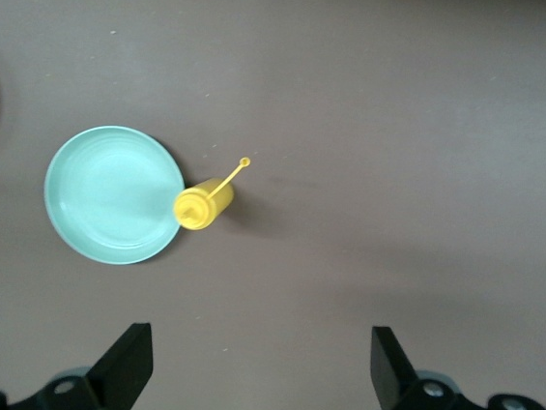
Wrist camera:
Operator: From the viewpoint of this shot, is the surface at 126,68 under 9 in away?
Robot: No
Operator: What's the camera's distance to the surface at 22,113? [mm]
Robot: The distance between the lens and the surface at 22,113 is 550 mm.
